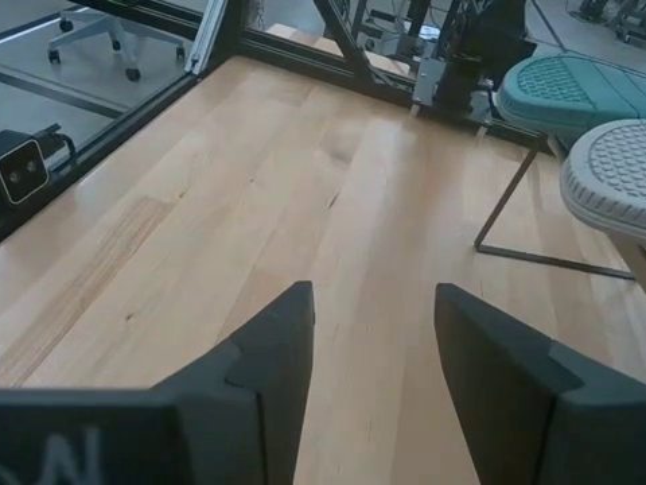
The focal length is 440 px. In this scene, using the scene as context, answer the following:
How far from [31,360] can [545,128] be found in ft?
1.157

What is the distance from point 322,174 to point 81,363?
0.306 m

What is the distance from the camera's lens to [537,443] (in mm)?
62

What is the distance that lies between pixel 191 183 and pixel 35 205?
13.4 centimetres

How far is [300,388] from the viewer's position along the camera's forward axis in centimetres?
9.5

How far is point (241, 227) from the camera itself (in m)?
0.411

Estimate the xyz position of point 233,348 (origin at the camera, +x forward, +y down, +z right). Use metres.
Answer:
(0.072, 0.017, -0.015)

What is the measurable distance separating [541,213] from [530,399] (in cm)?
52.9

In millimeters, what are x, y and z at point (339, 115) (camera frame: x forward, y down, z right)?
(613, -177, 24)

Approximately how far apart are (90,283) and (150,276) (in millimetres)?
42

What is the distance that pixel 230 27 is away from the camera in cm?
65.7

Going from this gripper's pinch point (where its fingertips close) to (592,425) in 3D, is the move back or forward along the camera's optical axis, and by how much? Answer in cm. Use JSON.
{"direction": "back", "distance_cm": 5.9}

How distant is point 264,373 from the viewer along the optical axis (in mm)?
65

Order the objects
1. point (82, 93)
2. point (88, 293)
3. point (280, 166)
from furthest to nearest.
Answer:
point (82, 93)
point (280, 166)
point (88, 293)

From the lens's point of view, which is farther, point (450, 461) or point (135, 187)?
point (135, 187)

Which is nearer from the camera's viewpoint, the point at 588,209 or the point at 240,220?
the point at 588,209

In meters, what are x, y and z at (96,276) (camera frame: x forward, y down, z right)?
(0.338, 0.026, -0.174)

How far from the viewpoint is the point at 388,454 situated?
11.16 inches

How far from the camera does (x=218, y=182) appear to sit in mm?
451

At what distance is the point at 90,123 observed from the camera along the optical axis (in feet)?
5.981

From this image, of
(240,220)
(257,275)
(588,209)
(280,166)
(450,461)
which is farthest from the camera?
(280,166)

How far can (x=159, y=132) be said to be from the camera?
493 millimetres

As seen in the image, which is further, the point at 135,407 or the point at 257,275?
the point at 257,275

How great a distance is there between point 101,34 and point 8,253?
2.598m

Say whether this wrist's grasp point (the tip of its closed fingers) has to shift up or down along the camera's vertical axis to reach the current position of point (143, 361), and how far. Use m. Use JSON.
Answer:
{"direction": "down", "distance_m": 0.061}

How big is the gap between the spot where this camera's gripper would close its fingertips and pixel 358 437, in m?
0.210

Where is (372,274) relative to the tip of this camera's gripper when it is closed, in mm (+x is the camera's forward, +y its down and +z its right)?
(292, 10, 32)
